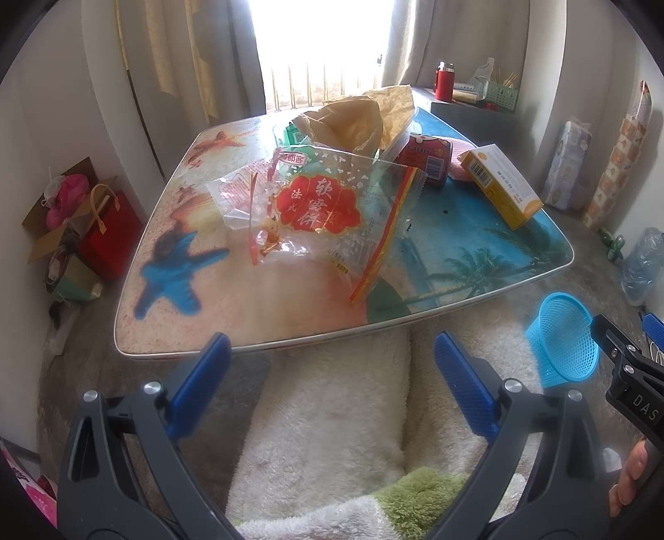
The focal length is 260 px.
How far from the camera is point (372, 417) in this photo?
0.584 feet

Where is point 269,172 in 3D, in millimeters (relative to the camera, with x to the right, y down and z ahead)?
(-58, -83, 215)

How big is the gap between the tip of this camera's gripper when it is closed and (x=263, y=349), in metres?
0.090

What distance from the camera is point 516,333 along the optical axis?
0.663ft

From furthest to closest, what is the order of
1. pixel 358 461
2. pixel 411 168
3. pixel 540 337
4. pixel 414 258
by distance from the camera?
pixel 540 337 → pixel 414 258 → pixel 411 168 → pixel 358 461

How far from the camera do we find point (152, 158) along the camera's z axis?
102.5 cm

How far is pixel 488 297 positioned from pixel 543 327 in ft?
1.504

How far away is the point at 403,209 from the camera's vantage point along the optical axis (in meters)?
0.207

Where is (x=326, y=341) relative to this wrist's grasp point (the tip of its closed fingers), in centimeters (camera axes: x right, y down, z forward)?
(-0.5, 2.6, 6.7)

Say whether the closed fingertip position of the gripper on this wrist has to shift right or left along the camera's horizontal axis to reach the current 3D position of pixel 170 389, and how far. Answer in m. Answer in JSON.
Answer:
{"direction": "left", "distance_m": 0.055}

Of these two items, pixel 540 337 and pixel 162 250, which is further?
pixel 540 337

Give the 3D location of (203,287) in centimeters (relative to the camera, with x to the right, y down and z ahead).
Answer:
(-12.8, 2.2, 22.7)

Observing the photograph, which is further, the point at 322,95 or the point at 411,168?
the point at 322,95

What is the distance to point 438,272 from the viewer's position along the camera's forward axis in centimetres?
23.0

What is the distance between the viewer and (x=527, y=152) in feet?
3.365

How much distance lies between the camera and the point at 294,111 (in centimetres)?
55.5

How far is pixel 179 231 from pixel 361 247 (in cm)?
23.1

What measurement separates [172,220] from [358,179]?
25.8 cm

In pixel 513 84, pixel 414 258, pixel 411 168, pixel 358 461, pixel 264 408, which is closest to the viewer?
pixel 358 461

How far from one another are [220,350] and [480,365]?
0.107 m

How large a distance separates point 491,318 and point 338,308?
152 millimetres

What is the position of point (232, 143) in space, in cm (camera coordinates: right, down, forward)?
(-20.5, -24.5, 44.5)

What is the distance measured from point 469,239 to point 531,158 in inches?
52.41

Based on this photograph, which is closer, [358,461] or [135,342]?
[358,461]

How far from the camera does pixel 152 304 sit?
0.704 feet

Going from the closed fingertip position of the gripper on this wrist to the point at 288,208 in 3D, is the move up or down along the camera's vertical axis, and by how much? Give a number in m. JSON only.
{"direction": "up", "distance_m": 0.085}

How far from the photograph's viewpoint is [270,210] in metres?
0.223
